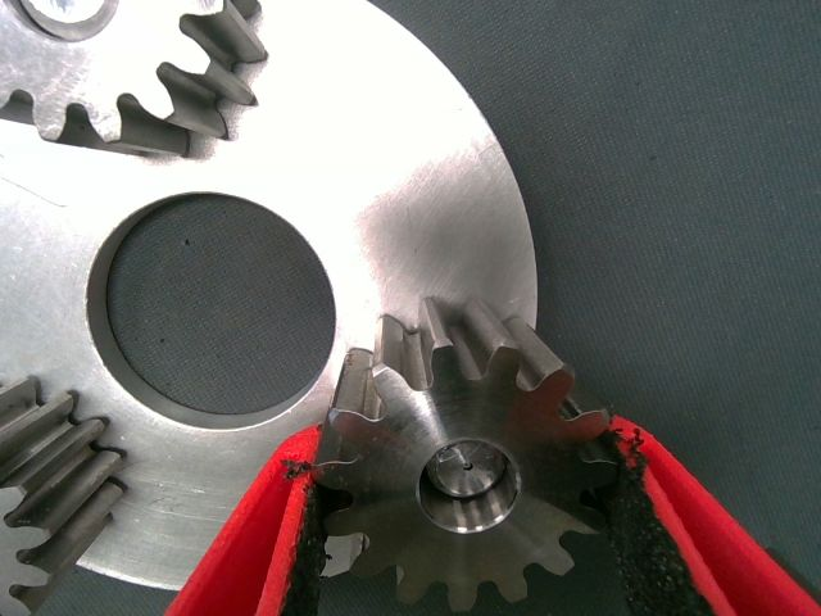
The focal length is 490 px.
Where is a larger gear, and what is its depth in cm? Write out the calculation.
Pixel: (465, 487)
Edges: (328, 415), (580, 496)
Apparent span = sqrt((580 - 328)^2 + (496 - 415)^2) = 265 px
True span: about 4.2 cm
Distance from the camera = focal length * true span / apparent span = 490 * 4.2 / 265 = 7.8 cm
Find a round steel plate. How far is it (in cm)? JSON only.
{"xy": [423, 217], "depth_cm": 10.1}
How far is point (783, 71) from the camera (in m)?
0.11
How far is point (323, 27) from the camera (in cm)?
9.1
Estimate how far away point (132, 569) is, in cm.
11.2
